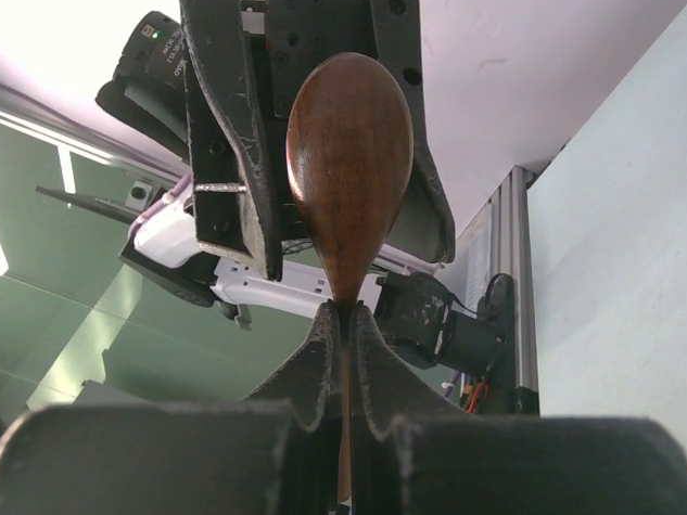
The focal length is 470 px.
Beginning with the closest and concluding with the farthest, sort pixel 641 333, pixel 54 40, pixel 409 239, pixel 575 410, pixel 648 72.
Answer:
pixel 409 239 → pixel 641 333 → pixel 575 410 → pixel 648 72 → pixel 54 40

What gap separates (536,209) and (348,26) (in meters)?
0.458

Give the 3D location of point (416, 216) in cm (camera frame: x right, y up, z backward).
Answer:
(2.3, 1.3, -14.6)

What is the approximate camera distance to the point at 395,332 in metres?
0.483

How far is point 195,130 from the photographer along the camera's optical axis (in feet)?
0.586

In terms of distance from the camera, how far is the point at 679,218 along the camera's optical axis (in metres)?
0.344

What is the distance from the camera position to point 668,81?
16.64 inches

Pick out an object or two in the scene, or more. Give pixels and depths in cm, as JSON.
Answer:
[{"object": "small dark brown wooden spoon", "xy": [351, 149], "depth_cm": 11.3}]

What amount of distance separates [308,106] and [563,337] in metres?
0.392

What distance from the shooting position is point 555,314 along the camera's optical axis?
1.485ft

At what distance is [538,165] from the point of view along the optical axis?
2.274 ft

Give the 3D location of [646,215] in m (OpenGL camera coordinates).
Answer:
(0.252, 0.035, -0.382)

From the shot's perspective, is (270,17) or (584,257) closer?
(270,17)

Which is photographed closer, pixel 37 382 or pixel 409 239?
pixel 409 239

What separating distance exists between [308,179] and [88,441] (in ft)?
0.291

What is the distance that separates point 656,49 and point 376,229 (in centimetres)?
50.2

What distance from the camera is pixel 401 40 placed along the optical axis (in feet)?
0.595

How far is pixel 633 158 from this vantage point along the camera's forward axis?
0.427 metres
